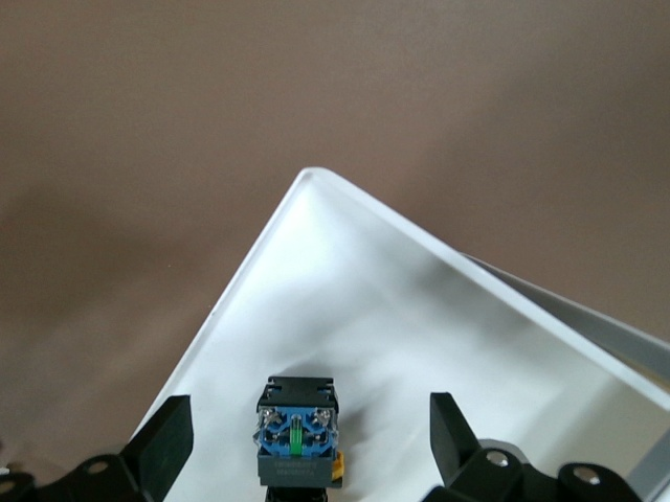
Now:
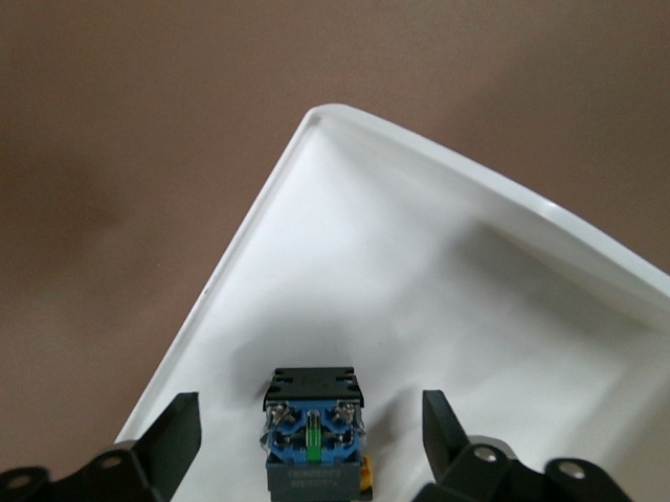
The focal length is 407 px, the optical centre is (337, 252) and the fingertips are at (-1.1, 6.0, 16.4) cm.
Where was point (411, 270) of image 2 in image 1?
[384, 300]
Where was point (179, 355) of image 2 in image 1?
[190, 362]
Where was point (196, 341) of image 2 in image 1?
[204, 351]
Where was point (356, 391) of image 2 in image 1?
[332, 401]
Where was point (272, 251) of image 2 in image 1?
[269, 281]
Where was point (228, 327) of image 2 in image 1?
[230, 342]
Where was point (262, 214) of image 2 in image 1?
[261, 251]
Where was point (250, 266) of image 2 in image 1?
[250, 293]
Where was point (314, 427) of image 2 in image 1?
[297, 428]
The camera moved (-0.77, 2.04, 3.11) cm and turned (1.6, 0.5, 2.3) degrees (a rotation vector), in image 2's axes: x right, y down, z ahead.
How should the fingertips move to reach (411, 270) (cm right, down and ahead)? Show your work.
Same point in image 1: (384, 300)
Lens distortion: small
Without the rotation = (384, 300) rotated by (-1.6, -0.5, -2.3) degrees = (383, 310)
Disparity in y = 310 - 270 = 40 px
Pixels from centre = 310 - 252 = 58 px
Depth = (focal length × move down - pixels from centre × move ahead) / disparity = (407 × 2.04 - 58 × 3.11) / 40 = (830.28 - 180.38) / 40 = 649.9 / 40 = 16.2 cm
Right of the camera = (x - centre x) × depth / focal length = (411 - 337) × 16.2 / 407 = 2.9 cm
Down from the camera = (y - centre y) × depth / focal length = (270 - 252) × 16.2 / 407 = 0.7 cm
Offset = (right, down, depth) - fingertips = (2.9, 0.7, 16.2) - (-1.1, 6.0, 16.4) = (4.0, -5.3, -0.2) cm
Would closing now pinch that exact spot? no
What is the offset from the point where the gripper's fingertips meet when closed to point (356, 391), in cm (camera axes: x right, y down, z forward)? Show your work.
Same point in image 1: (332, 401)
Lens distortion: small
Without the rotation = (332, 401) rotated by (-1.6, -0.5, -2.3) degrees = (335, 414)
Disparity in y = 414 - 391 = 23 px
Pixels from centre = 414 - 252 = 162 px
Depth = (focal length × move down - pixels from centre × move ahead) / disparity = (407 × 2.04 - 162 × 3.11) / 23 = (830.28 - 503.82) / 23 = 326.46 / 23 = 14.2 cm
Right of the camera = (x - centre x) × depth / focal length = (356 - 337) × 14.2 / 407 = 0.7 cm
Down from the camera = (y - centre y) × depth / focal length = (391 - 252) × 14.2 / 407 = 4.8 cm
Offset = (right, down, depth) - fingertips = (0.7, 4.8, 14.2) - (-1.1, 6.0, 16.4) = (1.8, -1.2, -2.2) cm
Would closing now pinch that exact spot? maybe
